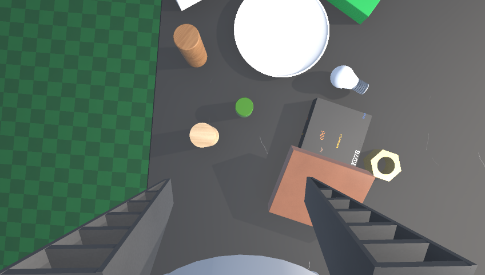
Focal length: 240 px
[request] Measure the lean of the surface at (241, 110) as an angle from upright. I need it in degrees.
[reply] about 89°
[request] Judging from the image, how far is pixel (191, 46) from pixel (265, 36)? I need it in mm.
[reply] about 120 mm
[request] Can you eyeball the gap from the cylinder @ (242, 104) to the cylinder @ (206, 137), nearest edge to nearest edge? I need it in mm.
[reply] about 37 mm
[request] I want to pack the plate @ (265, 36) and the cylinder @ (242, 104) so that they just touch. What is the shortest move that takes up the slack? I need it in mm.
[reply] about 43 mm
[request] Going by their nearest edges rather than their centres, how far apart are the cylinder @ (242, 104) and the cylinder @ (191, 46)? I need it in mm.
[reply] about 74 mm
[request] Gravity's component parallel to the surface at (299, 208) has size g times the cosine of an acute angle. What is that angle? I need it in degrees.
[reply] about 75°
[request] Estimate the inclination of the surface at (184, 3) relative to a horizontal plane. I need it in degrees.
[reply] about 90°
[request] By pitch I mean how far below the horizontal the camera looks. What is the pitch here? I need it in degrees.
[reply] about 89°
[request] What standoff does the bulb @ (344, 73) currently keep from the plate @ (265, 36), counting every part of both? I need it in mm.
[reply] about 25 mm
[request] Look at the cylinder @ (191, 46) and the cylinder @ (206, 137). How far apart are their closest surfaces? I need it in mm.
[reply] about 86 mm
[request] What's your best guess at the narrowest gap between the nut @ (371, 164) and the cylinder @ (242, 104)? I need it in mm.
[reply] about 175 mm
